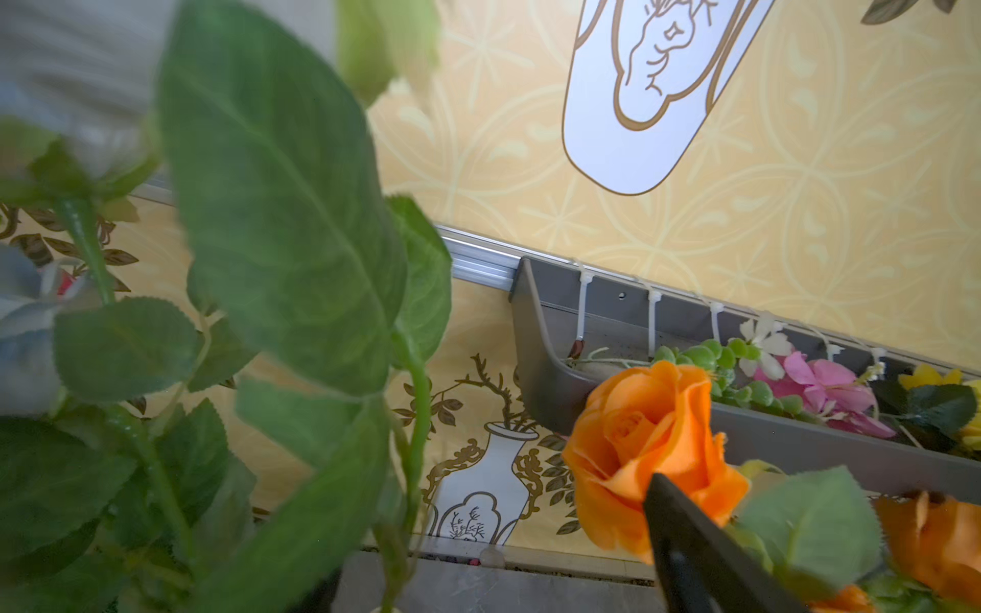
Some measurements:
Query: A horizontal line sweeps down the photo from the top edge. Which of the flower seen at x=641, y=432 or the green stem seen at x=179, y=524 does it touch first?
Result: the flower
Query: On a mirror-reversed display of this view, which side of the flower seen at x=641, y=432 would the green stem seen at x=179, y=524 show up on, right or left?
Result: right
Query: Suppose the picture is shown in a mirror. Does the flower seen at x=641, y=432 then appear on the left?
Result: yes
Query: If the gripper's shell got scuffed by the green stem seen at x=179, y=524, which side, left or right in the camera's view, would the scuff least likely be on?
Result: right
